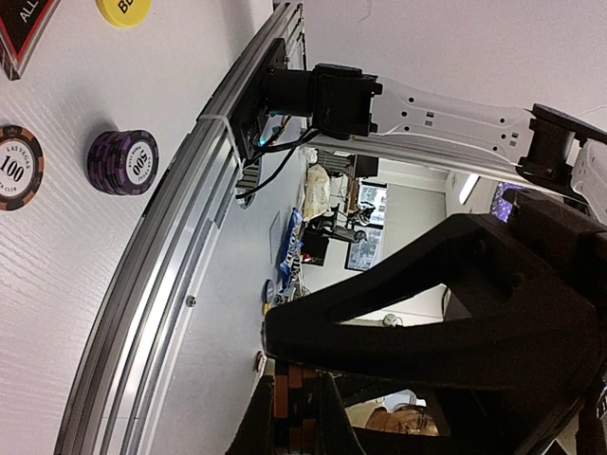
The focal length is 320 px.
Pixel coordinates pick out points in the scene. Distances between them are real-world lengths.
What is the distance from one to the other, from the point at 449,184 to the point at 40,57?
142.71 inches

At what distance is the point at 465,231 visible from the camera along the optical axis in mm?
93

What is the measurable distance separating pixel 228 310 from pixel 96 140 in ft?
1.04

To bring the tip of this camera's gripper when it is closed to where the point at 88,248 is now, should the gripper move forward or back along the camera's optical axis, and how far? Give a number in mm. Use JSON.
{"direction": "forward", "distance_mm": 81}

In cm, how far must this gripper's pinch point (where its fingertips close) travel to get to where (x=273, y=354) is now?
3.1

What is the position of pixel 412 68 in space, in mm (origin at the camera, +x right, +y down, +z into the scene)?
(211, -274, 506)

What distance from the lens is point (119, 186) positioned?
0.17m

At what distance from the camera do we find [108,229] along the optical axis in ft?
0.63

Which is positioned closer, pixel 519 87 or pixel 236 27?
pixel 236 27

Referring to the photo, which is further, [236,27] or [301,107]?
[301,107]

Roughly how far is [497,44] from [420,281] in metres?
0.54

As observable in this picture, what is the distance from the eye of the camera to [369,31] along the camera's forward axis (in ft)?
1.53

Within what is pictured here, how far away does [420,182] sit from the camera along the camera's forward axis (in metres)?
3.35

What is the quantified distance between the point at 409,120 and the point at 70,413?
0.41 m

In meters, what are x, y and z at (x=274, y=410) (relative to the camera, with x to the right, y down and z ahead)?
(-0.005, 0.046, 0.070)

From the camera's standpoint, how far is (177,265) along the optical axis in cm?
26.9

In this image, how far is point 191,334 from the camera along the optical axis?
31.7 cm

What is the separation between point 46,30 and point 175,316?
243mm

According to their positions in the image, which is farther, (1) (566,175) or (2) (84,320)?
(1) (566,175)

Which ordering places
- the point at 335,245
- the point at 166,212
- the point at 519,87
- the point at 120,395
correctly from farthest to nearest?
the point at 335,245
the point at 519,87
the point at 166,212
the point at 120,395

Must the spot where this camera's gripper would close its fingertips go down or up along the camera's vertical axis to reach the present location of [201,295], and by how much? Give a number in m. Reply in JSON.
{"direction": "down", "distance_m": 0.027}

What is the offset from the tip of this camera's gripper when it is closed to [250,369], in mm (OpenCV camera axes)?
(-86, 242, 507)

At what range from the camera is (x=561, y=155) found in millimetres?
289

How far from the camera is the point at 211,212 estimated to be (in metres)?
0.32

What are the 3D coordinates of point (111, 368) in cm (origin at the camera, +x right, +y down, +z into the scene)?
(-13.0, 10.4, 18.9)

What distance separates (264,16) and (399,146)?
0.32 metres

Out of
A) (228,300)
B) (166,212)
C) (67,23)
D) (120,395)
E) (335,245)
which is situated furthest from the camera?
(335,245)
